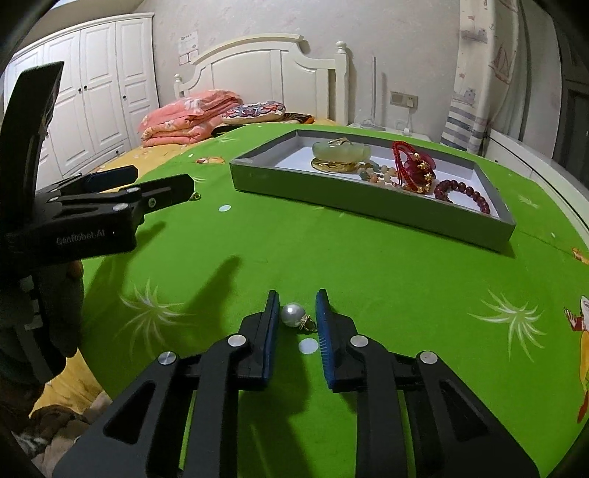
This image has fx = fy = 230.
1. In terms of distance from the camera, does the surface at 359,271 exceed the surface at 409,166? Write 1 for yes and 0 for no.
0
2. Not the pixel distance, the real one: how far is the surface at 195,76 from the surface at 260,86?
0.683 m.
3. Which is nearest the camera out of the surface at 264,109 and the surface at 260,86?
The surface at 264,109.
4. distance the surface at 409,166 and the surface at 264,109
1.075 m.
